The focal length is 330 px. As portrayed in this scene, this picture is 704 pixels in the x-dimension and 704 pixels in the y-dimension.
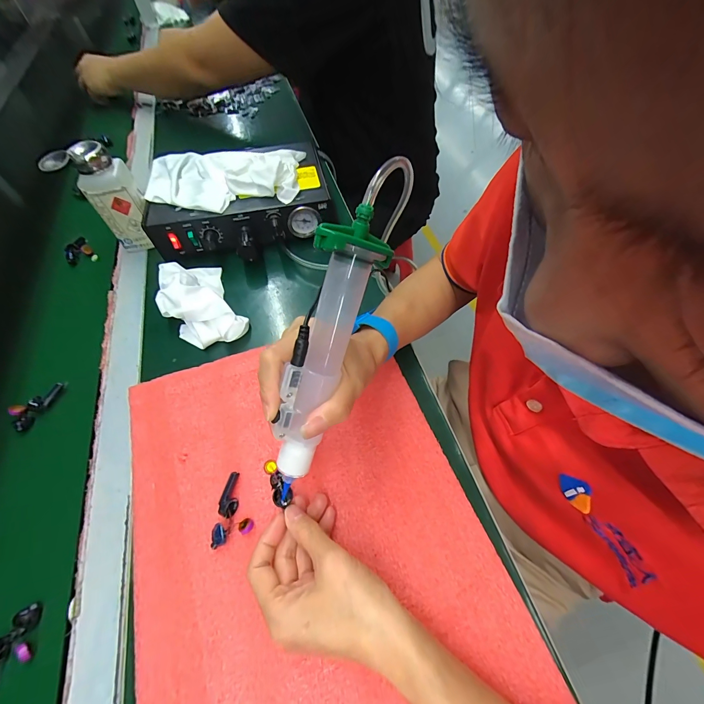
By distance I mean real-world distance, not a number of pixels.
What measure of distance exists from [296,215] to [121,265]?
0.814ft

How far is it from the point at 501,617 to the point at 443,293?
0.959 ft

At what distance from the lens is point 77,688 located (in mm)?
226

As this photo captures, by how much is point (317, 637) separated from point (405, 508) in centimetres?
11.3

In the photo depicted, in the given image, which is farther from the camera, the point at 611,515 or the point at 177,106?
the point at 177,106

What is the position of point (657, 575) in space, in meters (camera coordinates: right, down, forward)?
(0.182, 0.133, 0.195)

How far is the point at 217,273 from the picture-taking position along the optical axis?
0.430 meters

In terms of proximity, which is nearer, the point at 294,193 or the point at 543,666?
the point at 543,666

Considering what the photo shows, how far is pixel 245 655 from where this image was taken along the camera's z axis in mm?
228

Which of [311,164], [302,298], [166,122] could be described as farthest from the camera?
[166,122]

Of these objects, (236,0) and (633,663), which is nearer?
(236,0)

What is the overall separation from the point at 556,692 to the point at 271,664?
0.191 meters

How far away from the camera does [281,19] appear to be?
0.490 meters

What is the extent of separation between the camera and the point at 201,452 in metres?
0.301

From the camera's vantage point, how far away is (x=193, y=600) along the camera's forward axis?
243mm

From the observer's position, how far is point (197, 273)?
0.430m

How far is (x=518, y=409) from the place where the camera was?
281 mm

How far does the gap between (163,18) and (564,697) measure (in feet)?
4.803

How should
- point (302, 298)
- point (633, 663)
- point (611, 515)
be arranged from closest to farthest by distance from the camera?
point (611, 515)
point (302, 298)
point (633, 663)

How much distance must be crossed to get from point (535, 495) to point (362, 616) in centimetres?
17.7

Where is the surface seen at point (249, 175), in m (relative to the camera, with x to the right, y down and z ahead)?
(-0.127, -0.218, 0.407)

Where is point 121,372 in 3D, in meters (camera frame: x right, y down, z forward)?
(-0.249, 0.022, 0.356)

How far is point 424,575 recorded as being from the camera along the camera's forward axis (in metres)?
0.249
